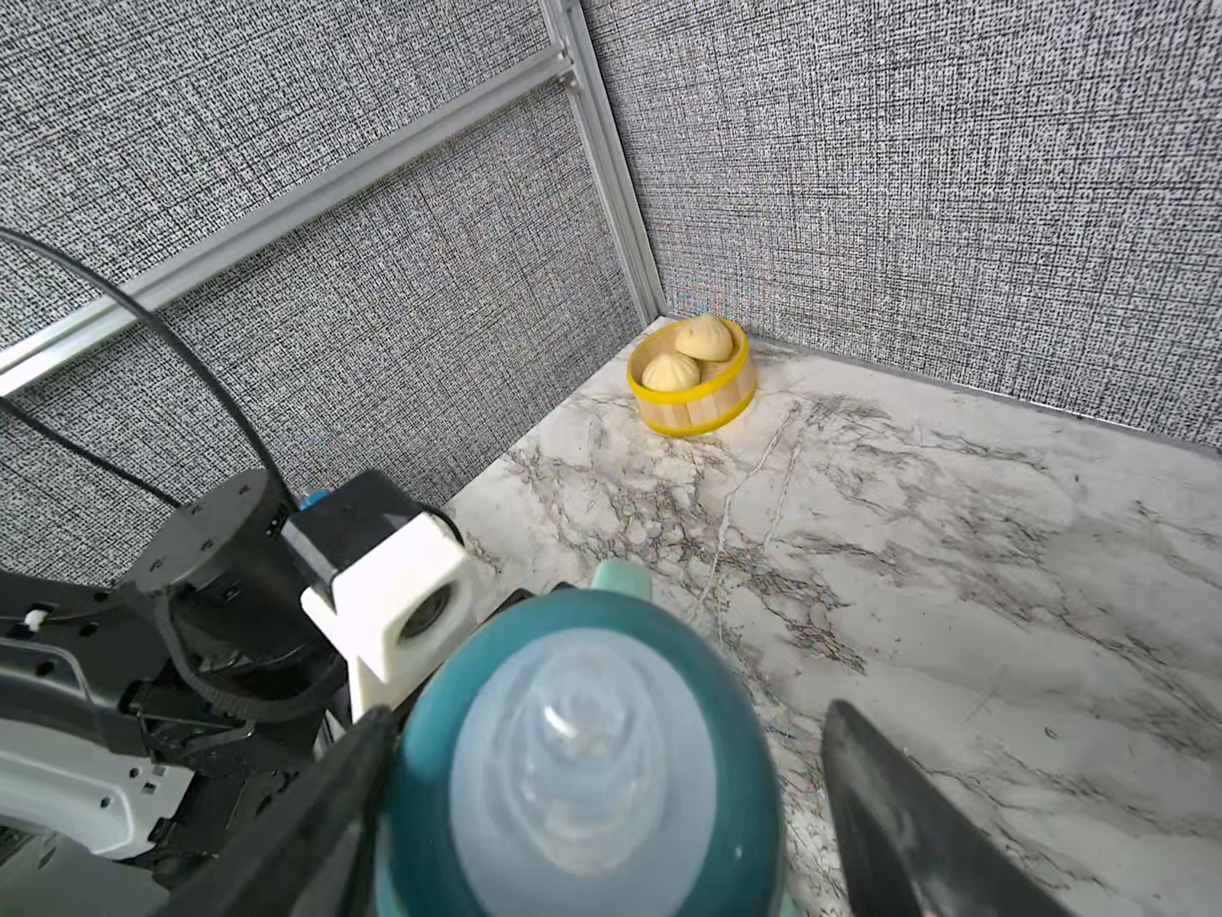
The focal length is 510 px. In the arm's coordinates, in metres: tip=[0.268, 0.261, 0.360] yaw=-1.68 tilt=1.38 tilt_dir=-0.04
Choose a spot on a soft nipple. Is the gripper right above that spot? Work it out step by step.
Soft nipple: pixel (582, 779)
Spot straight below the gripper: (613, 737)
Error right in the picture ≈ 0.000 m
Error up in the picture ≈ -0.012 m
Picture right, in the arm's axes = (cos(yaw), sin(yaw)) = (cos(-1.68), sin(-1.68)) = (-0.109, -0.994)
Picture up, in the arm's axes = (-sin(yaw), cos(yaw)) = (0.994, -0.109)
Move = error right × picture right + error up × picture up = 0.000 × (-0.109, -0.994) + (-0.012) × (0.994, -0.109) = (-0.012, 0.001) m
Goal = tip + move = (0.268, 0.261) + (-0.012, 0.001) = (0.256, 0.262) m
Length of the move = √((-0.012)² + 0.001²) = 0.012 m
Lined up (within 0.02 m)? 0.012 < 0.02, so yes
